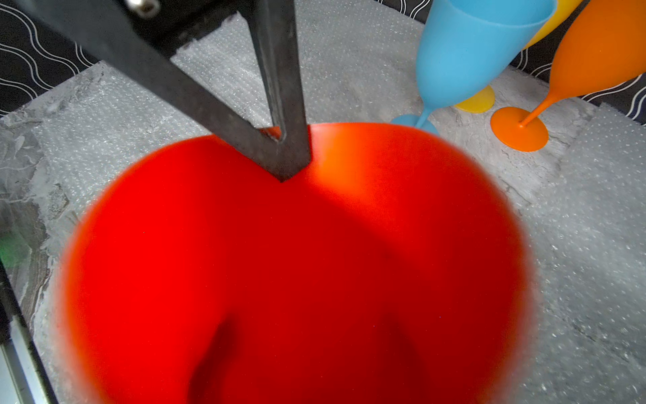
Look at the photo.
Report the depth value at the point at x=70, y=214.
29.2 cm
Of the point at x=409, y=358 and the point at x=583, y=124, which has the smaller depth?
The point at x=409, y=358
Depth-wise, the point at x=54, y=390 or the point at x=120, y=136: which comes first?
The point at x=54, y=390
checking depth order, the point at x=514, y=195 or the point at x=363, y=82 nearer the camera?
The point at x=514, y=195
